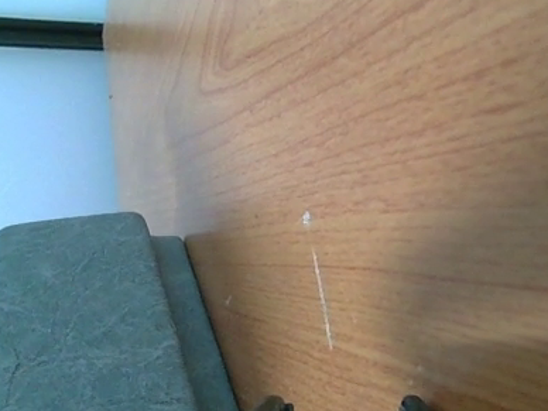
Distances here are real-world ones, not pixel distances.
Q1. How far is the spot at pixel [26, 50] away from the spot at pixel [79, 132]?
A1. The distance is about 0.122 metres.

Q2. Checking: how far is the spot at pixel [171, 61] from my camera right now?
A2. Around 0.288 metres.

Q3. If I'm looking through this camera, how far away is the spot at pixel [500, 98]?
A3. Somewhere near 0.069 metres.

Q4. What's the as-the-crow-flies distance from the spot at pixel [171, 61] to the spot at pixel [535, 343]?
A4. About 0.254 metres.

Q5. Say which is more distant from the camera: the spot at pixel [26, 50] or the spot at pixel [535, 343].
A5. I'd go with the spot at pixel [26, 50].

Q6. I need to know which of the spot at pixel [367, 134] and the spot at pixel [79, 132] is farther from the camera.
A6. The spot at pixel [79, 132], it's more distant.

Q7. How much is the distance from the spot at pixel [221, 2] to the spot at pixel [367, 134]?
A7. Just about 0.112 metres.

